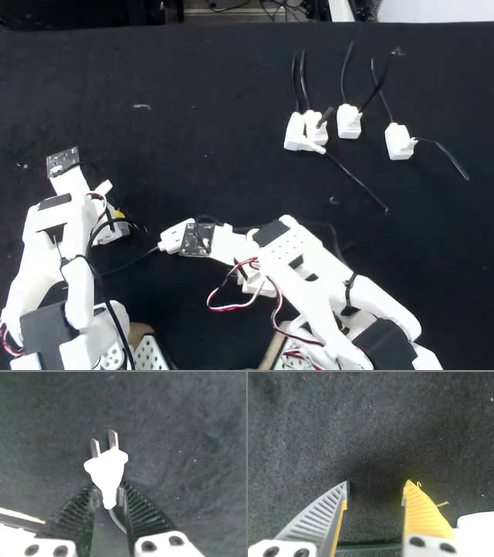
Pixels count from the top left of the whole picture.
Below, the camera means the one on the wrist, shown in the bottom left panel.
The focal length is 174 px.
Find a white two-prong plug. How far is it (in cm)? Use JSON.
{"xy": [105, 468], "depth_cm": 10.4}
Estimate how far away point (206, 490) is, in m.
0.117
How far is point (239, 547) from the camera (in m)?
0.142
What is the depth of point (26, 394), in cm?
9.3
